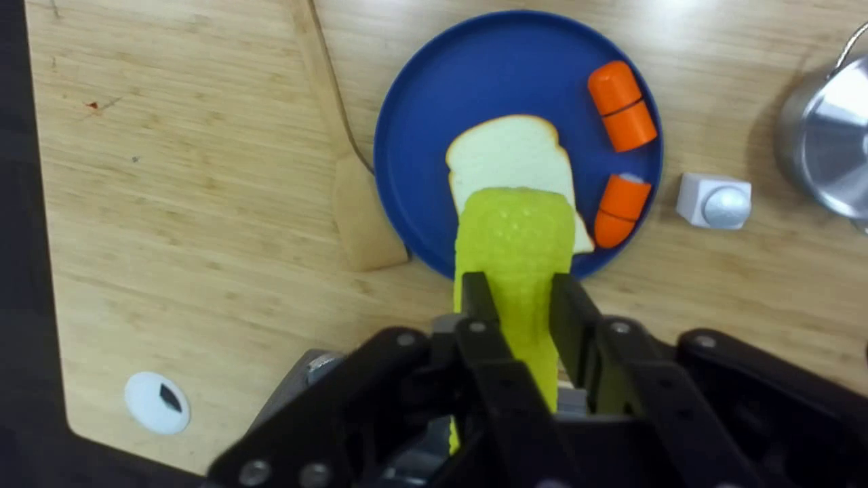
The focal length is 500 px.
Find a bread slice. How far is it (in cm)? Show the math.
Location: (504, 154)
Edge pixels: (449, 167), (568, 160)
Span in pixels = sqrt((568 - 449)^2 + (167 - 160)^2) = 119 px
Real span ≈ 10.1 cm
Distance from the camera = focal length * real span / span in pixels = 500 * 10.1 / 119 = 42.4 cm
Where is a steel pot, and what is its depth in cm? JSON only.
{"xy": [821, 131], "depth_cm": 34.0}
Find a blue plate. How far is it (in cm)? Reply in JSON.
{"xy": [507, 65], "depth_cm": 41.5}
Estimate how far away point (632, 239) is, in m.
0.45
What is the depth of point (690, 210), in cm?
38.0
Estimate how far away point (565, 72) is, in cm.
40.7
